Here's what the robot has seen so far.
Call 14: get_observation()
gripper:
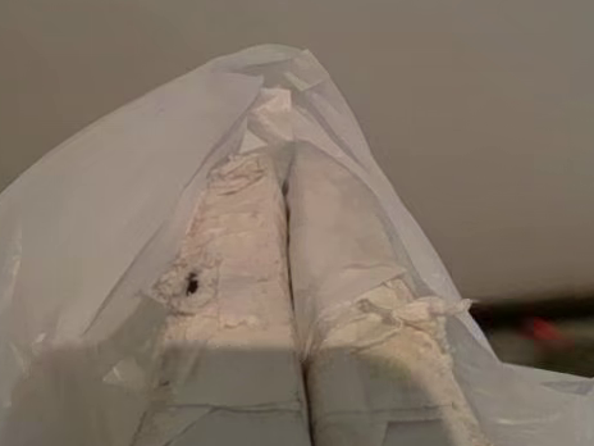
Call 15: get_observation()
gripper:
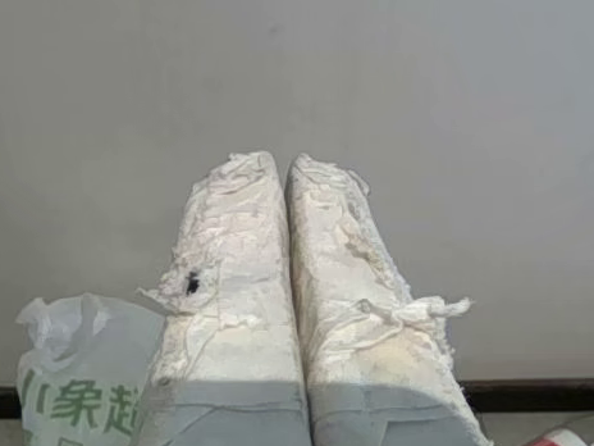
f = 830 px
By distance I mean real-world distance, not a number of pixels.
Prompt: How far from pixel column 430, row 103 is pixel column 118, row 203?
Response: 0.275 m

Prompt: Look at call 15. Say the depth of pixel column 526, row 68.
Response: 0.646 m

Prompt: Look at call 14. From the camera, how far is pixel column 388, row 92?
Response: 0.707 m

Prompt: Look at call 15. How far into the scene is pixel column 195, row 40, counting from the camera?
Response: 0.609 m

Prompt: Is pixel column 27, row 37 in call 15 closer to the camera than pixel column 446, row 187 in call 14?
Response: yep

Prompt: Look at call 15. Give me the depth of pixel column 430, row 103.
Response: 0.662 m

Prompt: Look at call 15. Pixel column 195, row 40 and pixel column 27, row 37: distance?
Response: 0.124 m

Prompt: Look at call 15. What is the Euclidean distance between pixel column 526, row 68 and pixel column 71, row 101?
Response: 0.350 m

